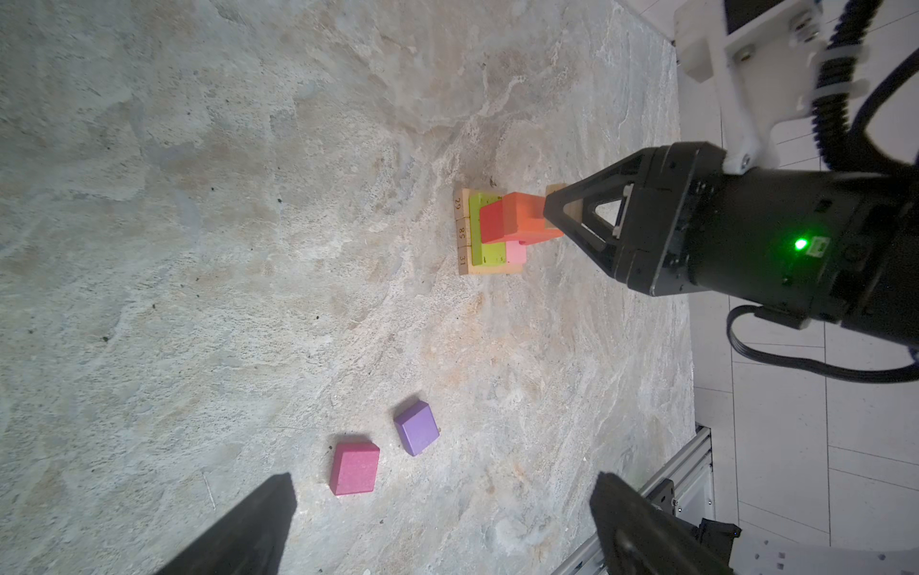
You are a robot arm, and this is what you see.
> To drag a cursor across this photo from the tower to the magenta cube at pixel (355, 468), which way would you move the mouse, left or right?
left
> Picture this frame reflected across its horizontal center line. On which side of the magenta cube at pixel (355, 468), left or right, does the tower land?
right
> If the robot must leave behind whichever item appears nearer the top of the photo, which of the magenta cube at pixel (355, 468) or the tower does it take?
the magenta cube
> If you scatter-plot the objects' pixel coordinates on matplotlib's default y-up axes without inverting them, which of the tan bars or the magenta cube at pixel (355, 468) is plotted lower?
the tan bars
